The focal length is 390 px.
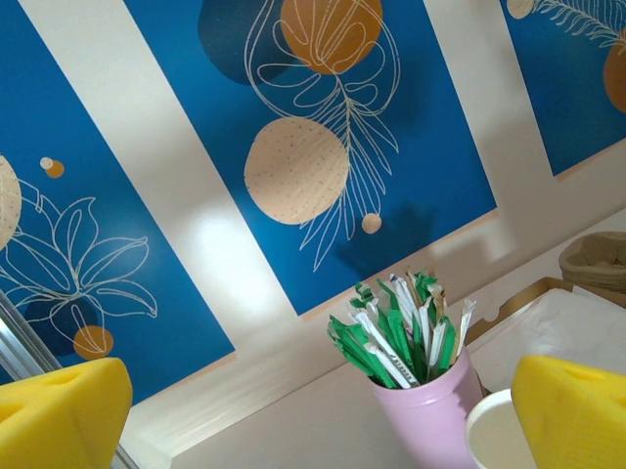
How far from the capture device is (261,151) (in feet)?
2.013

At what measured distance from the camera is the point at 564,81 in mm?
681

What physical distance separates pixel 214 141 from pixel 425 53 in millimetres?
372

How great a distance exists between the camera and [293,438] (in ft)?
1.962

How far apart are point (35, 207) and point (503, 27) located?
0.800 m

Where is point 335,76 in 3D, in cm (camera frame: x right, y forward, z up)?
(3.4, 61.0, 25.0)

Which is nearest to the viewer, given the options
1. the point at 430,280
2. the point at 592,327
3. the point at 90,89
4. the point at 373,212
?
the point at 430,280

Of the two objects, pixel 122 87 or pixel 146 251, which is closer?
pixel 122 87

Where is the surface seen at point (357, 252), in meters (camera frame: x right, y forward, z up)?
(0.077, 0.677, -0.033)

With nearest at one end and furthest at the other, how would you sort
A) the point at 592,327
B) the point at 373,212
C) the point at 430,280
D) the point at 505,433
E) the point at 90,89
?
the point at 505,433 → the point at 430,280 → the point at 592,327 → the point at 90,89 → the point at 373,212

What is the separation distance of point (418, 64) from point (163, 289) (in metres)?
0.558

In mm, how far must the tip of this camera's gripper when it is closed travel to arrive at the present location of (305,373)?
650

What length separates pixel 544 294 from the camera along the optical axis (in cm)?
56.8

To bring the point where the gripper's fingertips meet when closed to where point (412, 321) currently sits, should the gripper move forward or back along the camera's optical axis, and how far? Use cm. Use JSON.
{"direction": "forward", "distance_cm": 30.9}

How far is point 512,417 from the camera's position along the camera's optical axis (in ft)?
1.034

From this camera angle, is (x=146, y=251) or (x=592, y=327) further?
(x=146, y=251)

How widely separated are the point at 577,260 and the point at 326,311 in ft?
1.308

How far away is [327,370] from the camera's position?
28.01 inches

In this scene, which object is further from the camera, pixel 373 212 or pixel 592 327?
pixel 373 212

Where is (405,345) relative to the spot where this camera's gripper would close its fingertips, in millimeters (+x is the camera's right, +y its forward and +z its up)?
(89, 287, -76)

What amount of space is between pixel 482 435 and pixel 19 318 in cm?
65.3

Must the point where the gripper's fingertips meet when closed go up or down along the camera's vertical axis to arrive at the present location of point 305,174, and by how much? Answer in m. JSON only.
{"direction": "up", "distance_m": 0.133}

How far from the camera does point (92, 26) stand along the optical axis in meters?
0.537

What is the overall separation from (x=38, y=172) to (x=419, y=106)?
1.969 feet

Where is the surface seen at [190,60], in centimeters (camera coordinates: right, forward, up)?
(-18.3, 56.8, 25.9)

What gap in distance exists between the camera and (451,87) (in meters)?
0.647

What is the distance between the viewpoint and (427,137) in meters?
0.658
